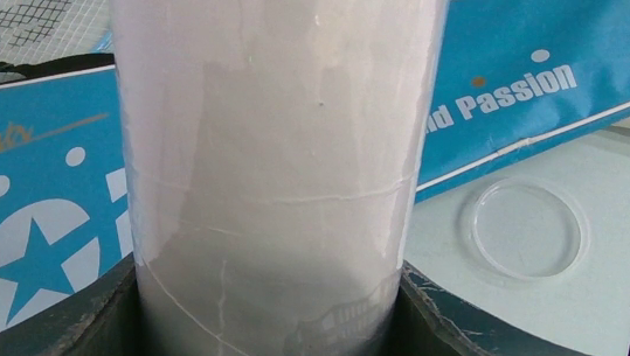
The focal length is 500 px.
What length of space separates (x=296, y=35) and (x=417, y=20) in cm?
2.0

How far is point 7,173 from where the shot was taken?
0.359 metres

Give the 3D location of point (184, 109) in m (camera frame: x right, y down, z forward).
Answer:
(-0.020, -0.011, 0.076)

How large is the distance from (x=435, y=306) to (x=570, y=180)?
265 mm

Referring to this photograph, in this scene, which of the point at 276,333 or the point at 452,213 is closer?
the point at 276,333

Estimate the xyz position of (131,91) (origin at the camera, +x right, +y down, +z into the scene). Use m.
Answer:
(-0.030, -0.014, 0.081)

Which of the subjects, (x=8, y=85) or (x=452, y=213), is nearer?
(x=452, y=213)

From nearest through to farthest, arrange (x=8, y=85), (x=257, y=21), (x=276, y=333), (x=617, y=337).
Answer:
1. (x=257, y=21)
2. (x=276, y=333)
3. (x=617, y=337)
4. (x=8, y=85)

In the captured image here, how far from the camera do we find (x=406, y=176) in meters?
0.092

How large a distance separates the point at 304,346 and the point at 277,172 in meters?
0.036

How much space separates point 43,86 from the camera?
383 mm

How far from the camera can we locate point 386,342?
11.2 centimetres

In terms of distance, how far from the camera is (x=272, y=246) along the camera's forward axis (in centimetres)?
8.3

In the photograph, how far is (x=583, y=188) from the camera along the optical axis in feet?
1.053

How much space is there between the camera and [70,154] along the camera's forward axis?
358 millimetres

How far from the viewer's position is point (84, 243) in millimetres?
327

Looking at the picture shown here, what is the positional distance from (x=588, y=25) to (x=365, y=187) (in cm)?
30.1

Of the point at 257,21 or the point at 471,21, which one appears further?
the point at 471,21

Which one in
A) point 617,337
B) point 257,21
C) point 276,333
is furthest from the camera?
point 617,337

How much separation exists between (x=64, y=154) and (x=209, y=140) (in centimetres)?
32.9

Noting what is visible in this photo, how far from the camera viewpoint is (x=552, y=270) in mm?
302

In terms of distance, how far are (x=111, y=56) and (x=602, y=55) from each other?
347 mm

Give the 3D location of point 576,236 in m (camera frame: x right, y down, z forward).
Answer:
(0.155, 0.035, 0.309)
